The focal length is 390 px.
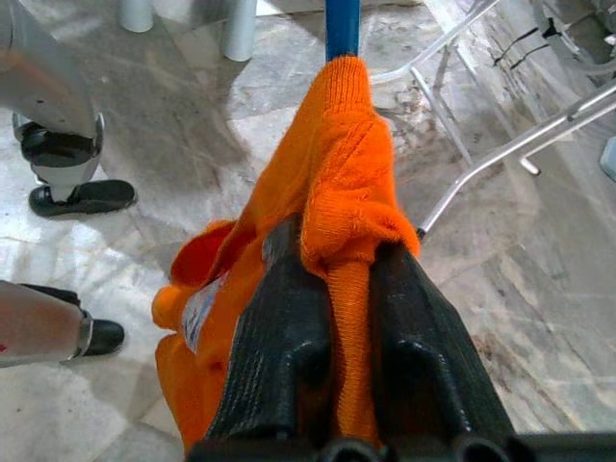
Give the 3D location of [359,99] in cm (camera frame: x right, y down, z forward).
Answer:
(1.1, -2.7, 8.2)

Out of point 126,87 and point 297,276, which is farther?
point 126,87

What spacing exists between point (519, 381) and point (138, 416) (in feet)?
2.97

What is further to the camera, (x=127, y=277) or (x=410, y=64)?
(x=410, y=64)

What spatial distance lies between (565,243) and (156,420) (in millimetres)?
1230

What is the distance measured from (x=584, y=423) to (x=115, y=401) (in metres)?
1.14

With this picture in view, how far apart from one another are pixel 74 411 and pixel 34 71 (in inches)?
23.59

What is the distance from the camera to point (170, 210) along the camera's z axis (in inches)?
33.61

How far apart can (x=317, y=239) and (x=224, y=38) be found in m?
1.04

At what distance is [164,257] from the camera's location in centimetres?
81.8

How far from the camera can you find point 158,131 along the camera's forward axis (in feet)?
2.95

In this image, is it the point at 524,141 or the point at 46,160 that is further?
the point at 524,141

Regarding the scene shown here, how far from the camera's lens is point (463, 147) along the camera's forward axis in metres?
1.01

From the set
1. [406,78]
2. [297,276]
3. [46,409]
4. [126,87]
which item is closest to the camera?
[297,276]

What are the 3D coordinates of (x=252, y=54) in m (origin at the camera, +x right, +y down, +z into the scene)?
(-0.142, -0.459, 1.032)

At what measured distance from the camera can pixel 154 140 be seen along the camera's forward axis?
2.920 ft

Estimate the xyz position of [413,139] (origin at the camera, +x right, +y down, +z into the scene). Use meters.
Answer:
(0.310, -0.257, 1.133)

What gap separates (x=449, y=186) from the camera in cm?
112.2

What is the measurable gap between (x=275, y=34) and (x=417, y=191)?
584 mm

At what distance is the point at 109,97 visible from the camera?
88.7 centimetres

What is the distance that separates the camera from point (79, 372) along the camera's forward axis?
707 millimetres

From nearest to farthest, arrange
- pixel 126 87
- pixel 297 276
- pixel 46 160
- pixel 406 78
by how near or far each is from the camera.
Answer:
pixel 297 276
pixel 46 160
pixel 126 87
pixel 406 78

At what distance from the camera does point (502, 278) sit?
3.561ft
